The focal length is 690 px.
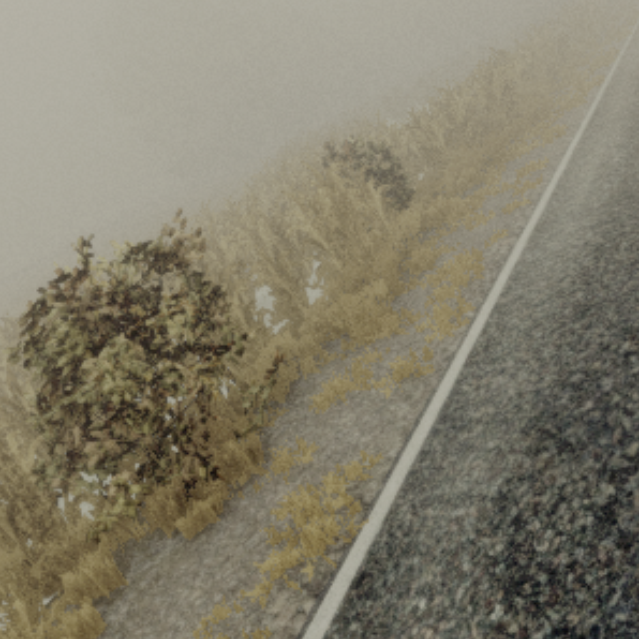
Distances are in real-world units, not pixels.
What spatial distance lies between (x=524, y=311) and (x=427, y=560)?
3011 mm

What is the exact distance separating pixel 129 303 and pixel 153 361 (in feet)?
1.94

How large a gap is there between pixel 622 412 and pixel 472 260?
506 cm

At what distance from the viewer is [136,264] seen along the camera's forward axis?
723cm

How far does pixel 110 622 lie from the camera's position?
19.9 ft

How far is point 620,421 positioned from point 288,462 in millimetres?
3265

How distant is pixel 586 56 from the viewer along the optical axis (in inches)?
912

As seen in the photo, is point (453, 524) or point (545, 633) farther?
point (453, 524)

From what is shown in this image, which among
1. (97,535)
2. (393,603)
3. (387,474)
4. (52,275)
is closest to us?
(393,603)

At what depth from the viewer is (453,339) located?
7312 mm

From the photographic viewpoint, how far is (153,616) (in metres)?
5.81

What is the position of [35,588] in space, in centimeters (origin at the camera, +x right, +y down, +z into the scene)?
(-261, 242, 754)

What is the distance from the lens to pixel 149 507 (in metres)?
6.72

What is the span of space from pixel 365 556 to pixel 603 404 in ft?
6.06

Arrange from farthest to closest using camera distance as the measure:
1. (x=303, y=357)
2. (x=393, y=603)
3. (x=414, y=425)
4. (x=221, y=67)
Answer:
(x=221, y=67), (x=303, y=357), (x=414, y=425), (x=393, y=603)

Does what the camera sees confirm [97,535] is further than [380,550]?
Yes

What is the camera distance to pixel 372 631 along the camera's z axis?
4135 millimetres

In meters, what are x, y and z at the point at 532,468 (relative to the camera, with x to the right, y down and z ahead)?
(1.38, 0.92, 4.49)
